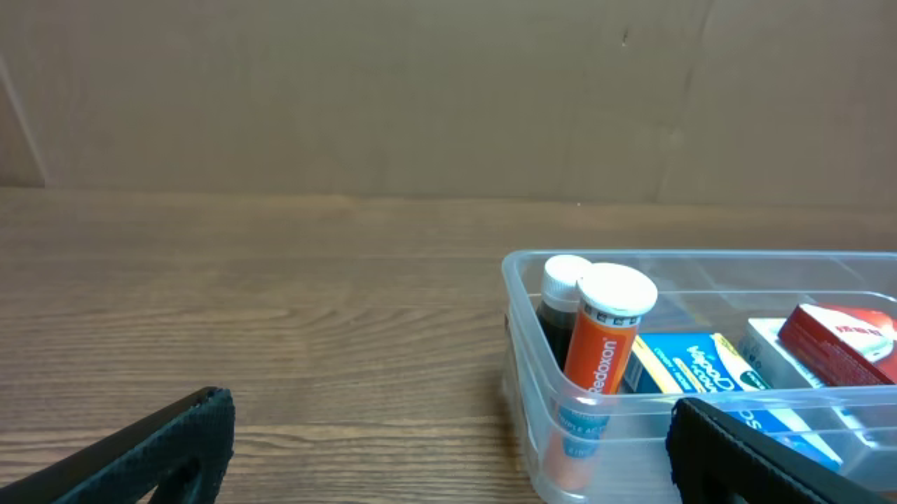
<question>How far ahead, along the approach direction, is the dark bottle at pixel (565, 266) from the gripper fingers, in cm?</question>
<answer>15.5 cm.</answer>
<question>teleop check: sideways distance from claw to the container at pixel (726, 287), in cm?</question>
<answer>Right: 20.4 cm.</answer>
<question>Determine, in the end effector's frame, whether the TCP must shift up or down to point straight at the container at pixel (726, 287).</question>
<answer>Down.</answer>
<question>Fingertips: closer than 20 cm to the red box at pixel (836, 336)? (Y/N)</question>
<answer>N.</answer>
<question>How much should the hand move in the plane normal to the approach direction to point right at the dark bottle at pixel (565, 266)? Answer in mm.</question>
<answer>Right: 65 mm; down: 47 mm.</answer>
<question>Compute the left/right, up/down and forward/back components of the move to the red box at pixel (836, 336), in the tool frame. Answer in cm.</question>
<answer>Right: 24.0 cm; down: 9.7 cm; forward: 15.9 cm.</answer>
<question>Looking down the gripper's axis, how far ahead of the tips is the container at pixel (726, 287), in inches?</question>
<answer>8.6 in.</answer>
